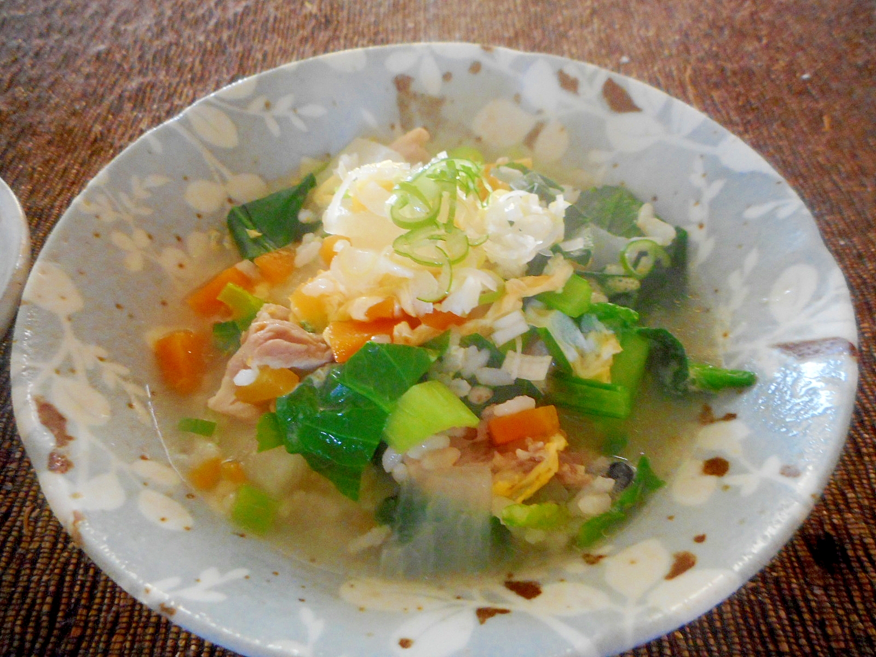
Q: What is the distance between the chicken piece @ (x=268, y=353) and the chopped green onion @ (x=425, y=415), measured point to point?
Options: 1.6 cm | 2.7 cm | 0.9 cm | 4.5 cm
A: 4.5 cm
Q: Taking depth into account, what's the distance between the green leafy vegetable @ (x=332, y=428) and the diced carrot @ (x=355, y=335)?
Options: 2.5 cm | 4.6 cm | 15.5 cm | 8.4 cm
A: 2.5 cm
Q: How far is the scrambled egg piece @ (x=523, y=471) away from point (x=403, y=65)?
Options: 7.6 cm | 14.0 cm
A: 14.0 cm
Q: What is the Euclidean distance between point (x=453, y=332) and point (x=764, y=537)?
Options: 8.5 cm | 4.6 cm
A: 8.5 cm
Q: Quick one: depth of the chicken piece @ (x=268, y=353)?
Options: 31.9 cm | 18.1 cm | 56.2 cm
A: 18.1 cm
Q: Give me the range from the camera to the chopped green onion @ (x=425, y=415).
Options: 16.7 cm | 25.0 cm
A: 16.7 cm
